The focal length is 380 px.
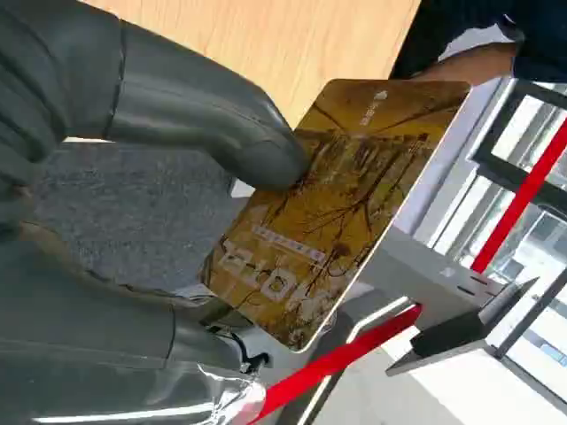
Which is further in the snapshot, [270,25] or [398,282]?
[398,282]

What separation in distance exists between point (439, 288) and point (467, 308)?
0.275 feet

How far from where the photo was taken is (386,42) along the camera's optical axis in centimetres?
50.8

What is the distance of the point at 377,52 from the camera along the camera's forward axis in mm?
507

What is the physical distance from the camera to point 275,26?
1.180 ft

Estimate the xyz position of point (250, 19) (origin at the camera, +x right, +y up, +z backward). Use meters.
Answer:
(-0.029, 0.170, -0.337)

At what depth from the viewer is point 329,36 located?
420mm

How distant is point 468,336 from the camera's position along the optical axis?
897 mm

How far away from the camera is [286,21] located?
1.206 feet

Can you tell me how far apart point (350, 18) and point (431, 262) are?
82.6 cm

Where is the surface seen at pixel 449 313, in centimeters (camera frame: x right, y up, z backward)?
(44.8, -27.4, -101.1)

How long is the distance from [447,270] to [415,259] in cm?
9.3

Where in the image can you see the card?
[337,203]

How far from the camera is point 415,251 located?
1.130 m

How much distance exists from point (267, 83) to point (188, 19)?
0.112 m

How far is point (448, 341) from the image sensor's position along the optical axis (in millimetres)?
939
